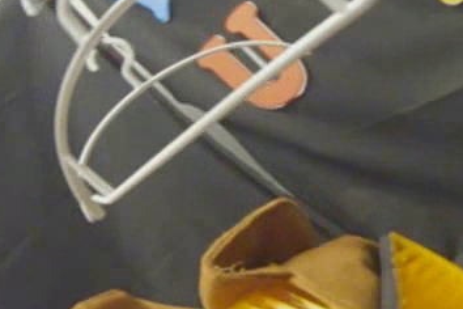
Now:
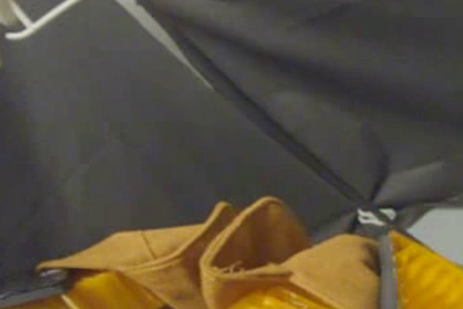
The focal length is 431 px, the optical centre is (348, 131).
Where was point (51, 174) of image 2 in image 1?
[131, 272]
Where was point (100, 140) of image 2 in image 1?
[176, 245]
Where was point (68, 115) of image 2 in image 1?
[143, 223]
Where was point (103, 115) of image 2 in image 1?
[177, 224]
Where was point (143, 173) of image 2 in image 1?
hidden
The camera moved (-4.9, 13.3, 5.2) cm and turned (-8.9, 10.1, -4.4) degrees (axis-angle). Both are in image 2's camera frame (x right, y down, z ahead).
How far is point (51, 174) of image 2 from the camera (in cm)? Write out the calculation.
Same point in image 1: (131, 272)
Lens distortion: too large to triangulate
Estimated depth ≈ 110.9 cm
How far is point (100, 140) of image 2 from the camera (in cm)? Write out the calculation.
Same point in image 1: (176, 245)
Lens distortion: too large to triangulate
Estimated depth ≈ 105.8 cm
